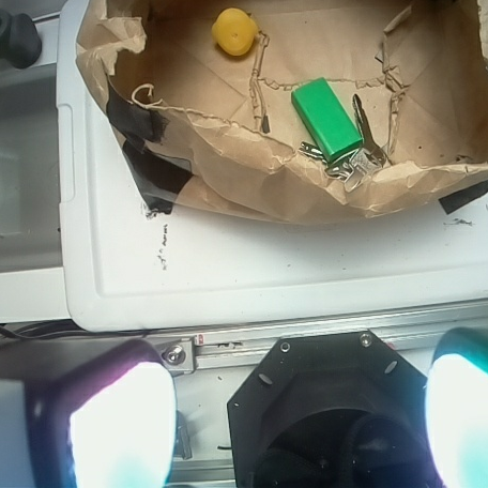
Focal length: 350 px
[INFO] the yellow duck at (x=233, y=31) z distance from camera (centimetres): 26.9
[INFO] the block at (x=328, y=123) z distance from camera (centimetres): 26.7
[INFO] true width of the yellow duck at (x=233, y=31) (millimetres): 34
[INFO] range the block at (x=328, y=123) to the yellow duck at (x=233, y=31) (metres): 0.104
